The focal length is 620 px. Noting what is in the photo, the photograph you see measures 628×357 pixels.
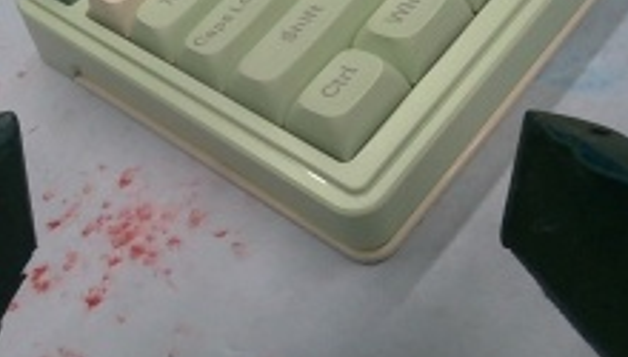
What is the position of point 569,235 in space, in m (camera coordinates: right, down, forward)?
(0.035, 0.008, 0.092)

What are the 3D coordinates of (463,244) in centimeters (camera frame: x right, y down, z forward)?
(3.1, 1.4, 13.7)

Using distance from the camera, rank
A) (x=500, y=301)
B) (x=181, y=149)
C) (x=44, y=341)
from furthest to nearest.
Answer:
(x=181, y=149)
(x=44, y=341)
(x=500, y=301)

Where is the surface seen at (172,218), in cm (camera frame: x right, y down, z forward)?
(-3.7, 1.1, 16.0)

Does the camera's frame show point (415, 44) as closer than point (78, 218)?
Yes

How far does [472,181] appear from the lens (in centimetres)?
14.4

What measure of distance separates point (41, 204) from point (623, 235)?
15.0 centimetres

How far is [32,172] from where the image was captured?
18.3 cm

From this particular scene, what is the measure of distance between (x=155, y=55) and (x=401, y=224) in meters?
0.077

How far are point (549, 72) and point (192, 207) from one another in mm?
93

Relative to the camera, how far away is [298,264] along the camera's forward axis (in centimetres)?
14.4

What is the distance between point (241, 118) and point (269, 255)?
0.033 meters

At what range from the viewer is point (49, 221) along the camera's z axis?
0.558ft

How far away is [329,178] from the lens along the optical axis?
0.422 ft

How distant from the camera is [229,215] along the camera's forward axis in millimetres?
156

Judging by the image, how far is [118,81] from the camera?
16.7cm

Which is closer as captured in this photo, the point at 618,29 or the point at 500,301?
the point at 500,301

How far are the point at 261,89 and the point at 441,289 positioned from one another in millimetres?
57

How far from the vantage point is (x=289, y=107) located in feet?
0.452

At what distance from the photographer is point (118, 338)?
0.144m

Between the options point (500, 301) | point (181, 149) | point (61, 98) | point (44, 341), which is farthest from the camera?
point (61, 98)

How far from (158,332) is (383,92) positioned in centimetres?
7.5

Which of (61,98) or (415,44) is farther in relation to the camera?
(61,98)
